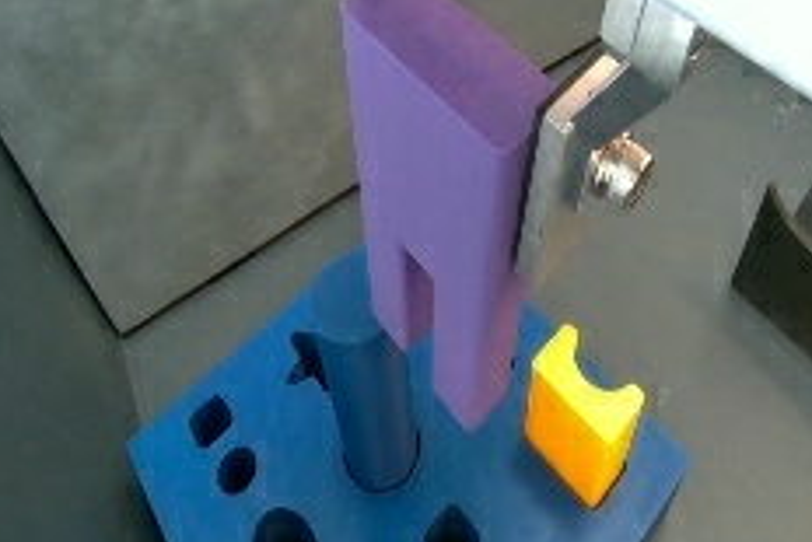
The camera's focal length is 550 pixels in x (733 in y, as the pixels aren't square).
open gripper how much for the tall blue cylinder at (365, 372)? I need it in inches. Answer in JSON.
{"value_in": 1.5}
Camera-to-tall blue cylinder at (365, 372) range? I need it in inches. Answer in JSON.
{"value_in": 9.3}
